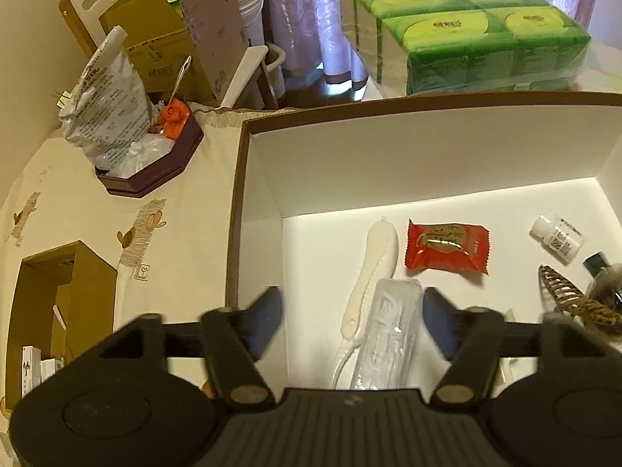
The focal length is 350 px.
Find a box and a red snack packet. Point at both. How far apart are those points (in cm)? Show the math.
Box: at (82, 295), depth ≈ 47.4 cm
Red snack packet: at (454, 246), depth ≈ 25.8 cm
Difference in the image plane ≈ 57.3 cm
Depth difference = 47.4 − 25.8 = 21.6 cm
Total distance = √(difference in the image plane² + depth difference²) = √(57.3² + 21.6²) = 61.2 cm
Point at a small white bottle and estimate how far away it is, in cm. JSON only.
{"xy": [561, 238], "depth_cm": 26.2}
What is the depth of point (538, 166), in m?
0.296
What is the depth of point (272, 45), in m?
1.421
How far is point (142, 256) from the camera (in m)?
0.632
